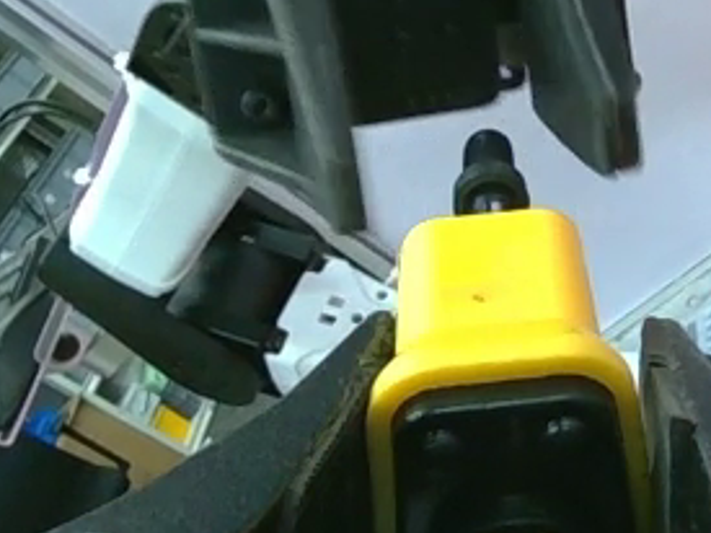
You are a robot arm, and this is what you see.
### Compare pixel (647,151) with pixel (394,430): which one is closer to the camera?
pixel (394,430)

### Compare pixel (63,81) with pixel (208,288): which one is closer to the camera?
pixel (208,288)

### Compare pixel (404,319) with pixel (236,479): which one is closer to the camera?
pixel (236,479)

